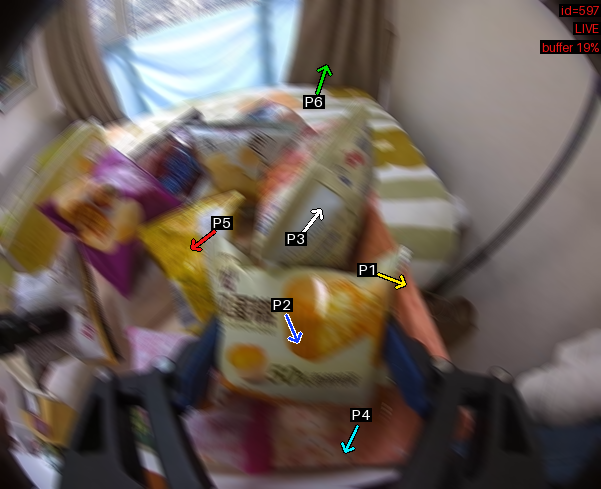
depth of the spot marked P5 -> 5 inches.
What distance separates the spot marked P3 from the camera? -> 4 inches.
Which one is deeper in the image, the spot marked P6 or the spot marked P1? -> The spot marked P6.
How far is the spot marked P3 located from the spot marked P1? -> 3 inches.
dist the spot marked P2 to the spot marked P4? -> 4 inches.
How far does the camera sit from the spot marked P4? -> 4 inches.
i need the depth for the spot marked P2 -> 4 inches.
